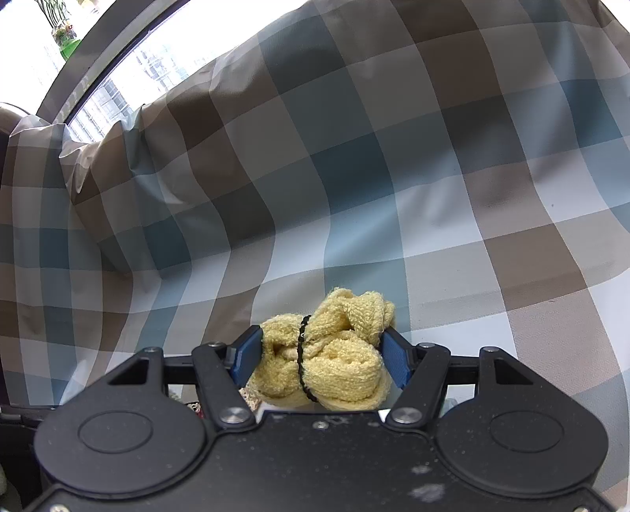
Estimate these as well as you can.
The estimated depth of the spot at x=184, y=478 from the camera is 1.4 inches.
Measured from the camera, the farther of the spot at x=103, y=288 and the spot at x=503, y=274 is the spot at x=103, y=288.
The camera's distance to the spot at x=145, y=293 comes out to 14.0 inches.
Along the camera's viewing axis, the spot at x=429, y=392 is 2.6 inches out.
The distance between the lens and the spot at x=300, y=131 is 9.6 inches.
